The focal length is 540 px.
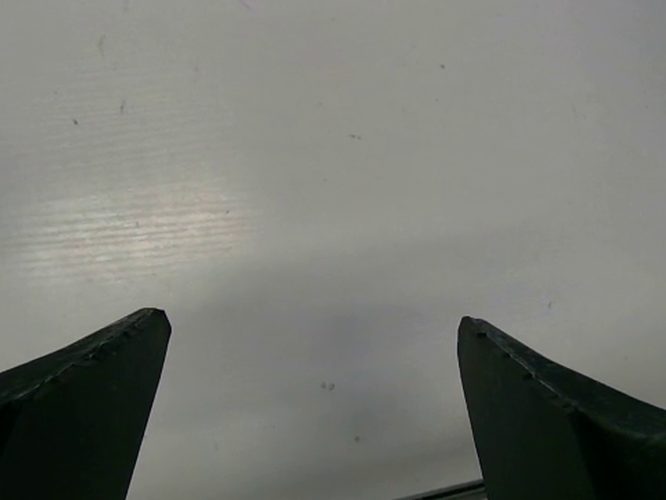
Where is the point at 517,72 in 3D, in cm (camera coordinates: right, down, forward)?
(12.6, -12.1, 37.1)

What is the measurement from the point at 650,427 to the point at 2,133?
1.126 feet

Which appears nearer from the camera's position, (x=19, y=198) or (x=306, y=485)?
(x=19, y=198)

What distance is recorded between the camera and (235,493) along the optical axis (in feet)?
1.084

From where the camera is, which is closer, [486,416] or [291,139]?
[486,416]

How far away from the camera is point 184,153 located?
32.7 cm

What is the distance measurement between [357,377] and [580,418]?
0.276m

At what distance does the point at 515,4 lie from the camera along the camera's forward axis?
14.62 inches

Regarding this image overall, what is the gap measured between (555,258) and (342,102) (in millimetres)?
181

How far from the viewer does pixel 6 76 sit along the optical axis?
1.011 ft

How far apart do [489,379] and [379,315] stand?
23.2 cm

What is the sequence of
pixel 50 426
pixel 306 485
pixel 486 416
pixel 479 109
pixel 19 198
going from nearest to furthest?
pixel 50 426 → pixel 486 416 → pixel 19 198 → pixel 306 485 → pixel 479 109

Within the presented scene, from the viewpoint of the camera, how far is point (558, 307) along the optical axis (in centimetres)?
37.4

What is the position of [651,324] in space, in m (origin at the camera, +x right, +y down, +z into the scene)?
(0.232, 0.055, 0.389)

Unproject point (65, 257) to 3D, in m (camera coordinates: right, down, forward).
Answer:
(-0.156, 0.004, 0.313)

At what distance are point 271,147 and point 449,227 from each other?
128mm

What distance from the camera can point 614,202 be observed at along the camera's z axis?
1.261 feet

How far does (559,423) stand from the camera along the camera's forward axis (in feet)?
0.267

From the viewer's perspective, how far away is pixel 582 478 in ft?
0.242

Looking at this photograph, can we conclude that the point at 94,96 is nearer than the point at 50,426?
No

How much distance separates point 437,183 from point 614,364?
7.28 inches

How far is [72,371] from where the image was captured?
9.7 centimetres

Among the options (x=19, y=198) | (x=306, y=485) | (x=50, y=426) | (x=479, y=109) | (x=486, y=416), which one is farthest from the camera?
(x=479, y=109)
